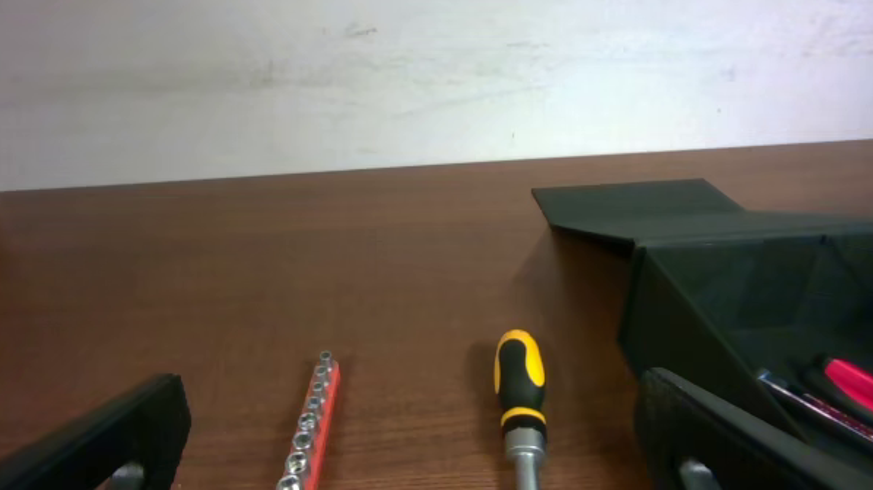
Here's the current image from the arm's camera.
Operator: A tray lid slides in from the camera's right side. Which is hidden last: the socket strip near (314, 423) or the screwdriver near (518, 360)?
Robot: the socket strip
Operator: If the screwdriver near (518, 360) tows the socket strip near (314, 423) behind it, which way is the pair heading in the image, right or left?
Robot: right
